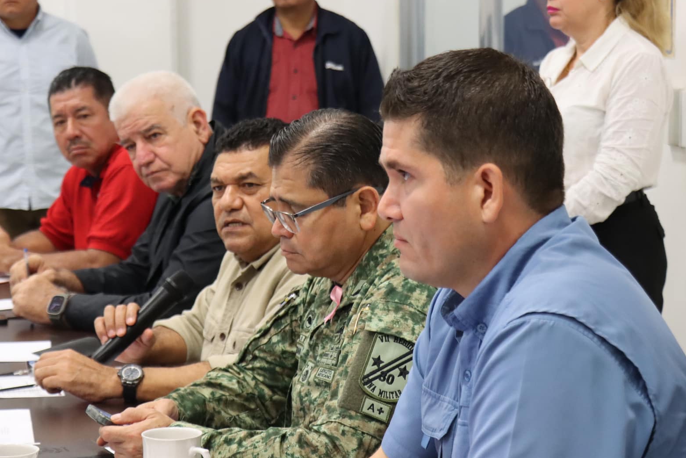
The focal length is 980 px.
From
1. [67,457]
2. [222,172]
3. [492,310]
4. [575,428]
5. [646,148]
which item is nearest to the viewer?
[575,428]

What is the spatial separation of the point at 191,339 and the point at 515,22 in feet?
8.54

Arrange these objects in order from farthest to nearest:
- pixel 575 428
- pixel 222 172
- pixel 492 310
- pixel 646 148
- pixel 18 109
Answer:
pixel 18 109, pixel 646 148, pixel 222 172, pixel 492 310, pixel 575 428

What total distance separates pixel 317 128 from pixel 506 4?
3039mm

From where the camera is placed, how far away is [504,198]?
1.06 m

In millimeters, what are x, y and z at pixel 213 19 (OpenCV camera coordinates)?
(-727, -1178, 5458)

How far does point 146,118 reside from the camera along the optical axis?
279cm

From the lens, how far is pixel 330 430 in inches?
56.4

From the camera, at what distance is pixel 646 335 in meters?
0.99

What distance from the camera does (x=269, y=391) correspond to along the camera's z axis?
1.84 metres

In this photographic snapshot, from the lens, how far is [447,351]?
1194mm

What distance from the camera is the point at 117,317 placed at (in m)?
2.10

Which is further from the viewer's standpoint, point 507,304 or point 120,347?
point 120,347

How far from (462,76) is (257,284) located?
45.1 inches

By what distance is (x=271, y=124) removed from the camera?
7.04ft

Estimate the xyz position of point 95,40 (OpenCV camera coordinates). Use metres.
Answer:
(-1.33, -1.01, 5.17)

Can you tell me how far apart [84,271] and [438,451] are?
197cm

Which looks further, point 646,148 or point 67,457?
point 646,148

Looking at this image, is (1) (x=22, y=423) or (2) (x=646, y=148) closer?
(1) (x=22, y=423)

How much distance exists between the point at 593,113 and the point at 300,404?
4.82ft

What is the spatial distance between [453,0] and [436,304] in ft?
12.8

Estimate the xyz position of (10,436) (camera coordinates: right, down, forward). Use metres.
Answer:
(-0.54, 0.34, 1.58)

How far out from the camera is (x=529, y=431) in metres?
0.92
